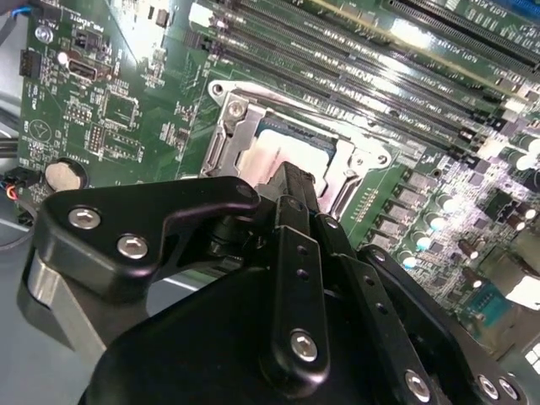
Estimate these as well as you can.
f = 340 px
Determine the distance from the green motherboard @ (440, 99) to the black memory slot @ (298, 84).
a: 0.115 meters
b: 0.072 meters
b
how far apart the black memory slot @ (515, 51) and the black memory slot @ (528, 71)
0.013 meters
